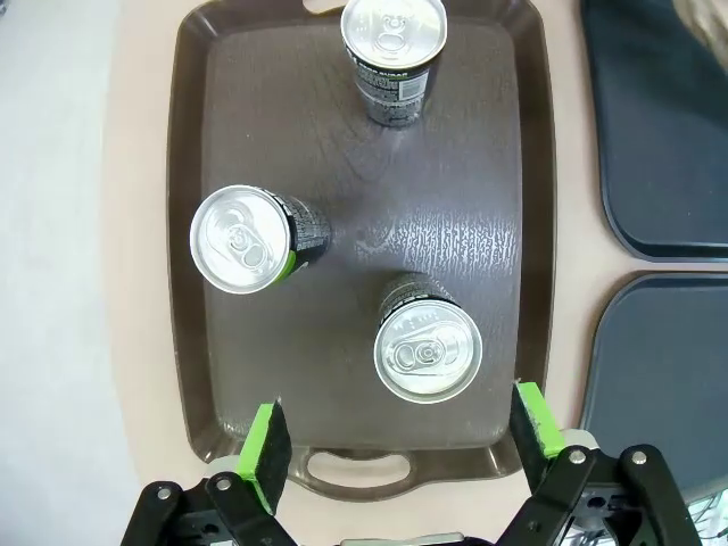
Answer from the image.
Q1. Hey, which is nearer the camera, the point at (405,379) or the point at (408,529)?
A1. the point at (405,379)

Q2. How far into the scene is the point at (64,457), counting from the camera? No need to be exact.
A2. 36 centimeters

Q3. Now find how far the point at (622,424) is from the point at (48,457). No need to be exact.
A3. 64 centimeters

